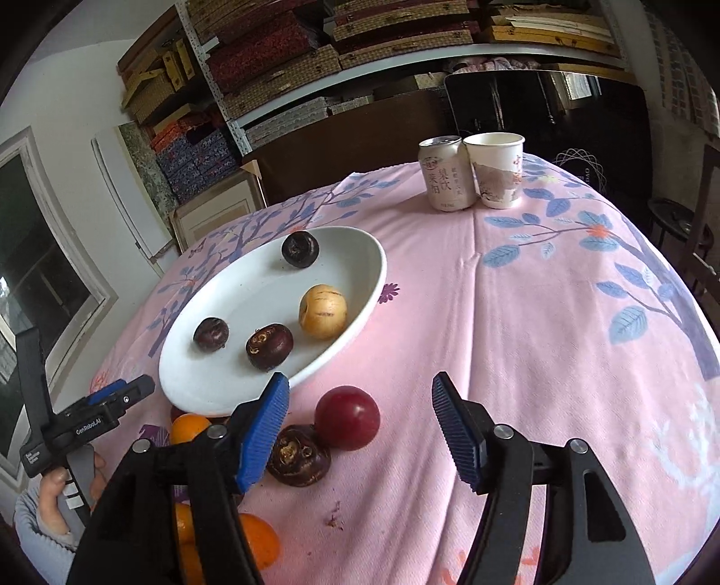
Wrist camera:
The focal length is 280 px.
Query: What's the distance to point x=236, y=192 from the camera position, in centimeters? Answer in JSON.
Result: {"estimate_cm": 112.3}
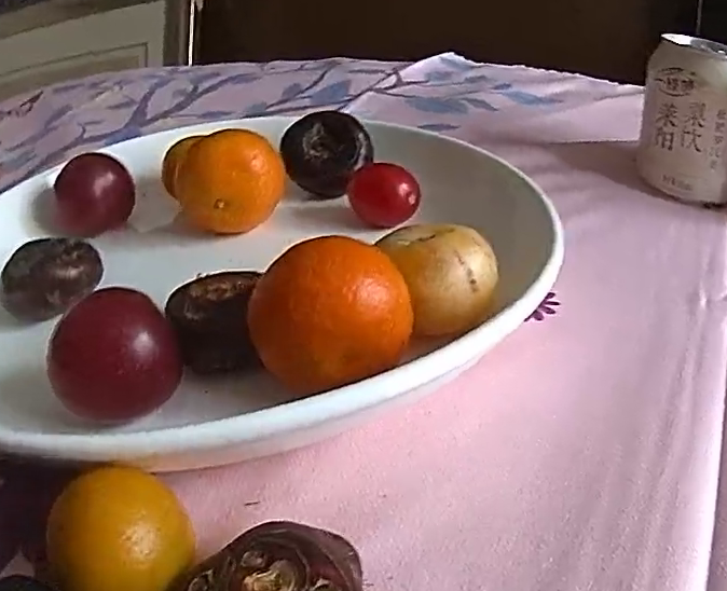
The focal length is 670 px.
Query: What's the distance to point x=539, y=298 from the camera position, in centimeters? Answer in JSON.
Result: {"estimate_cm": 18.9}
